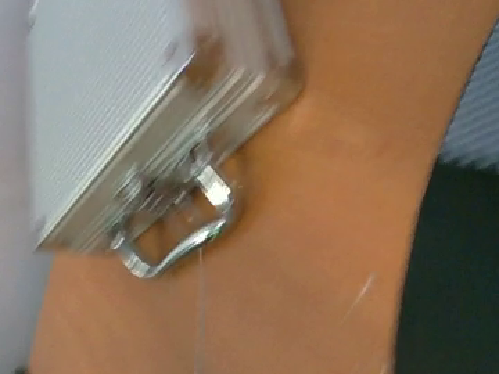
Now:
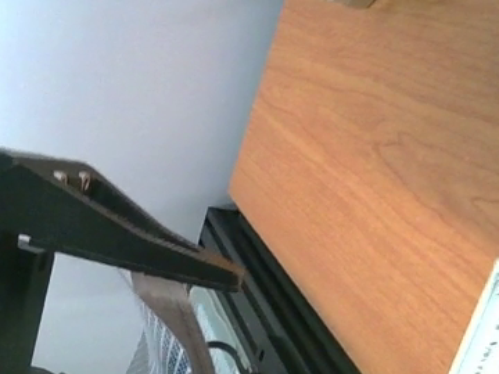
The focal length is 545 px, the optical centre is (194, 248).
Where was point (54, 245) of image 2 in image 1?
moved
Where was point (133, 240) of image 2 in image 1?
moved
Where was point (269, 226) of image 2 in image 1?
out of view
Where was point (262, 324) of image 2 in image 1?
out of view
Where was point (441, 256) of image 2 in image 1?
out of view
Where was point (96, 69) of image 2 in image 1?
out of view
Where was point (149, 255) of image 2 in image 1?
out of view
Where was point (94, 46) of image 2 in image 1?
out of view
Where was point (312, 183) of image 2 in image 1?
out of view
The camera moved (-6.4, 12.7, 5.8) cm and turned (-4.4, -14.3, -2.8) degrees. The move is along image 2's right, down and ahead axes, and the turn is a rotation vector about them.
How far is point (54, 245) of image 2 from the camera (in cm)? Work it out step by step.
In image 1: it moved, so can't triangulate
Depth by eye ~ 15.3 cm
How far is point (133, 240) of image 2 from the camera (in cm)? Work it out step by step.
In image 1: it moved, so can't triangulate
Depth by eye ~ 15.6 cm
